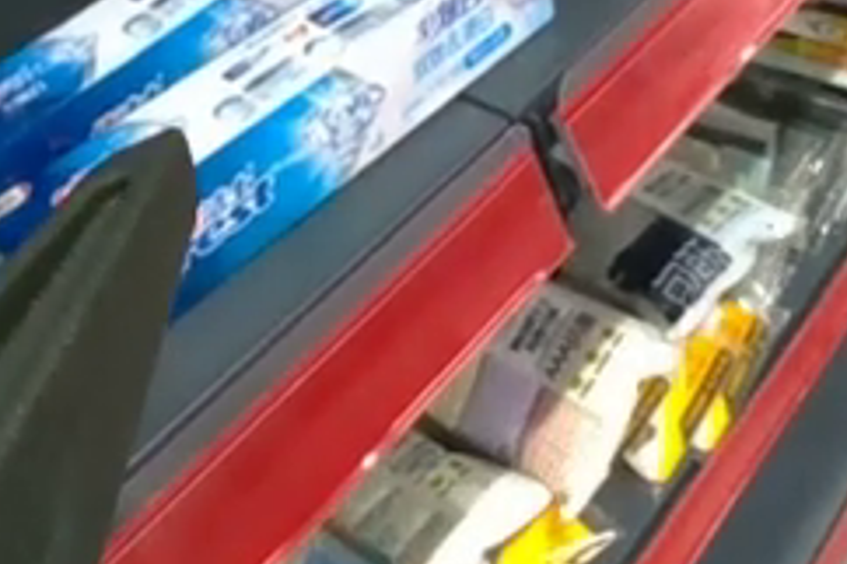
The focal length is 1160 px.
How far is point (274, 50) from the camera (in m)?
0.327
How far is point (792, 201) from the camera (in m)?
0.890
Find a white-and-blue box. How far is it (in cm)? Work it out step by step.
Pixel: (292, 113)
Edge pixels: (240, 51), (330, 193)
Apparent size = √((330 - 240)² + (193 - 51)²) = 168 px
Real size ≈ 4.7 cm
Depth = focal length · real size / apparent size = 1160 · 4.7 / 168 = 32.5 cm
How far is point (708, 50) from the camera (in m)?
0.428
